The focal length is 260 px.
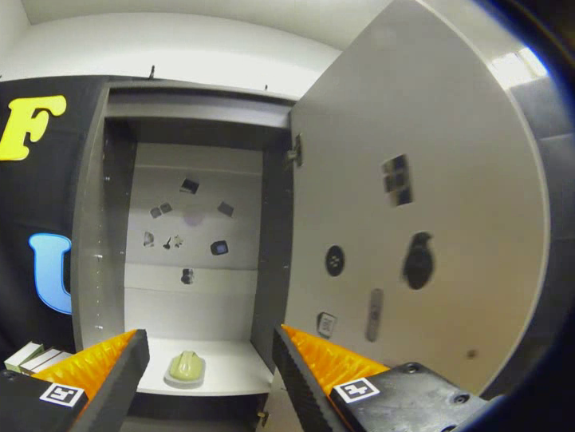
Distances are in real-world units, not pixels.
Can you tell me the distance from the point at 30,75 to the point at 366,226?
1.199 m

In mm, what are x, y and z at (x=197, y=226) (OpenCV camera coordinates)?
(-225, 30, 629)

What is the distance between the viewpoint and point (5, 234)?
0.430m

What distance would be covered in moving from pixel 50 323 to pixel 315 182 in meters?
0.839

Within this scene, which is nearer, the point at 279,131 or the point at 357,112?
the point at 357,112

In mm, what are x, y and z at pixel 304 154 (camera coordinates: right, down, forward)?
(31, -114, 421)

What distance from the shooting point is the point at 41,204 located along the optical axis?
0.502 metres

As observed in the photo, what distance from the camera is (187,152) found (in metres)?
0.637

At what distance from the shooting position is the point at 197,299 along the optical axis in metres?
0.603

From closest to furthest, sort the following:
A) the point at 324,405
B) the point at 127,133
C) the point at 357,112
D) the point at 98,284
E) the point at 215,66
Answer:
the point at 324,405, the point at 357,112, the point at 98,284, the point at 127,133, the point at 215,66

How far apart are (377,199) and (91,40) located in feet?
3.960

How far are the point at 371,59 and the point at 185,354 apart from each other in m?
0.649

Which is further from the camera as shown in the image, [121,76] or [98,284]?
[121,76]

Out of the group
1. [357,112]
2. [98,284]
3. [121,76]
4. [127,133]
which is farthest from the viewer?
[121,76]

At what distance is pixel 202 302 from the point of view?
0.607 metres

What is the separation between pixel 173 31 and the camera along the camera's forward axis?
30.17 inches

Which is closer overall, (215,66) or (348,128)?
(348,128)

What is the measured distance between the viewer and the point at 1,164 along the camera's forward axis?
428 mm

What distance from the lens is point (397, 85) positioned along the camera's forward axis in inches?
8.38

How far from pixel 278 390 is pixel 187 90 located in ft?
2.092

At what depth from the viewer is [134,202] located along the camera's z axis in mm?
574

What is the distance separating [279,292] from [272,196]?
24.7 centimetres

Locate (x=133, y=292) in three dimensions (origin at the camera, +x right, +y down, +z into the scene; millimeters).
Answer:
(-372, 225, 543)
